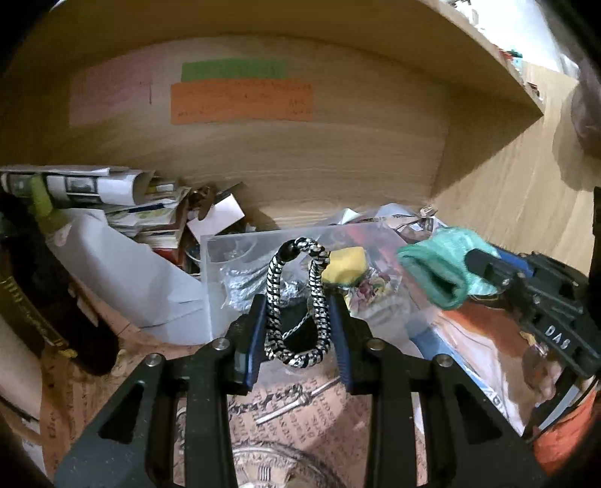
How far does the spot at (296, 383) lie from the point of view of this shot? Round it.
19 centimeters
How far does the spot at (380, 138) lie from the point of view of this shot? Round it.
36 centimeters
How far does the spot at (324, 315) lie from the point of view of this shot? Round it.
12 centimeters
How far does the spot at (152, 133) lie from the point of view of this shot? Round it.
25 centimeters
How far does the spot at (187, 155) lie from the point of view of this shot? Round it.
29 centimeters
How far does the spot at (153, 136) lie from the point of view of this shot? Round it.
25 centimeters
